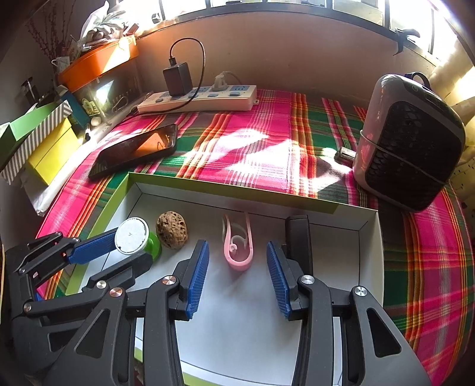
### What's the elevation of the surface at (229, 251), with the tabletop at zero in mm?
18 millimetres

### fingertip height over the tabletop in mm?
19 millimetres

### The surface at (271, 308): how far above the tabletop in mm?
0 millimetres

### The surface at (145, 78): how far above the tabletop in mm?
51 millimetres

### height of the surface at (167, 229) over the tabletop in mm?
28 millimetres

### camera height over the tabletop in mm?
144 millimetres

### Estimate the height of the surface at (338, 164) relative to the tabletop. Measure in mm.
0 millimetres

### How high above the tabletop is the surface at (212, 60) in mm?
69 millimetres

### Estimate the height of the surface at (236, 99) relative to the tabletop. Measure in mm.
24 millimetres

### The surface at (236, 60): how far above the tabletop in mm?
65 millimetres

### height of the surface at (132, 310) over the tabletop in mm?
69 millimetres

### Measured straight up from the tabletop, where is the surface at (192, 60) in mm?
77 millimetres

